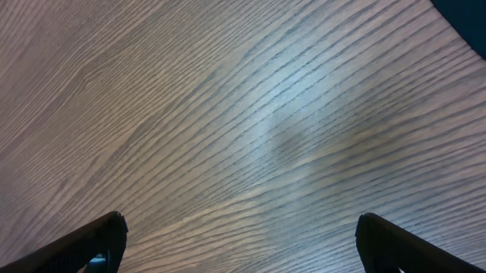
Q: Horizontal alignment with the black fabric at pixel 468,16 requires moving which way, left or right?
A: Right
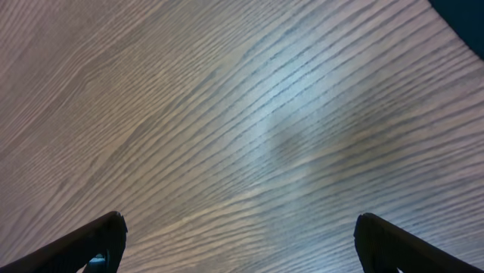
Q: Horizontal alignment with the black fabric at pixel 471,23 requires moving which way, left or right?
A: Right
